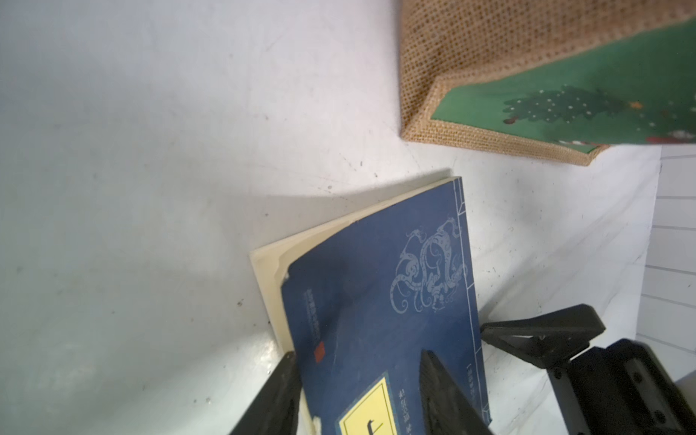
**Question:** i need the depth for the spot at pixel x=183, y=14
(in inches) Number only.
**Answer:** 3.3

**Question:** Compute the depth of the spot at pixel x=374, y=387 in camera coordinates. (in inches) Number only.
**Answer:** 5.2

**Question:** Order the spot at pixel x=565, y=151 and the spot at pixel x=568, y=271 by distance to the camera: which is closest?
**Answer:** spot at pixel x=565, y=151

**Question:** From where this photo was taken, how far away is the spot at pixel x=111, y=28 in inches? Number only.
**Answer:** 3.0

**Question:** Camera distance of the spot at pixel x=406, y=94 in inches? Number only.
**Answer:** 5.1

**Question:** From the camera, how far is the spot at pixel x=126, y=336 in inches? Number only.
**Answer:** 3.3

